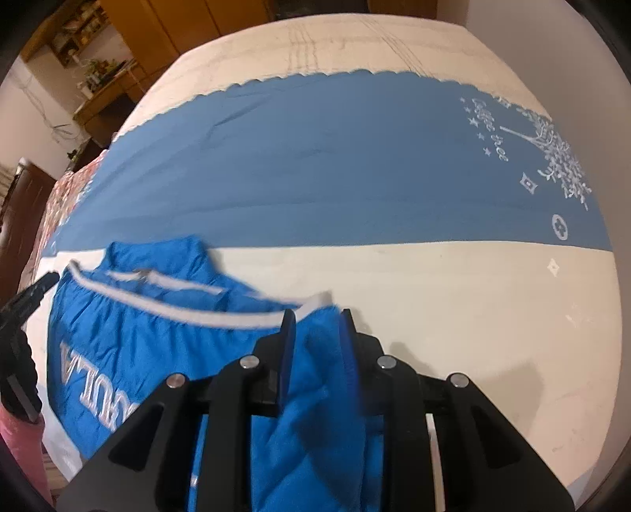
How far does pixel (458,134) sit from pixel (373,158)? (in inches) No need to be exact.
5 inches.
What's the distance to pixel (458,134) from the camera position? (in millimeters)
228 millimeters.
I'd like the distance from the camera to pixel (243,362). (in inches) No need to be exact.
3 inches.
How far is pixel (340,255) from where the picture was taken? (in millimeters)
200 millimeters.
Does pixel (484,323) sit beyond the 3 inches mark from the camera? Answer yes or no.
Yes.
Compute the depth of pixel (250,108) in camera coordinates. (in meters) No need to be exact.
0.29 meters.
